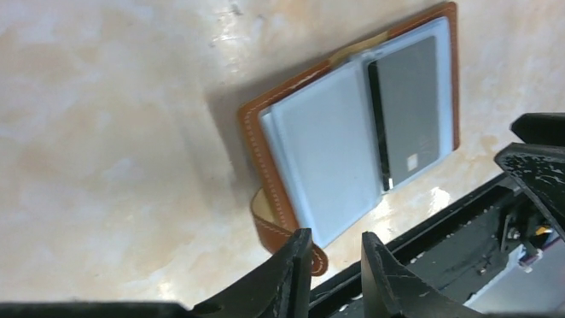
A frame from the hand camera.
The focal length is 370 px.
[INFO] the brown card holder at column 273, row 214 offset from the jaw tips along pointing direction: 3.9 cm
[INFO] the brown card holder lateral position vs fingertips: 3.3 cm left
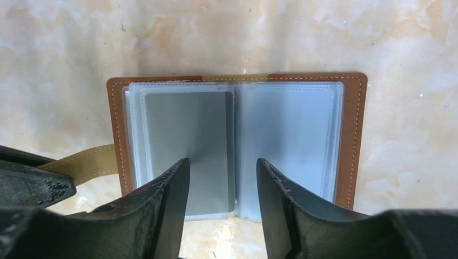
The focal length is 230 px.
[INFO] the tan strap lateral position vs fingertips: 8.3 cm left
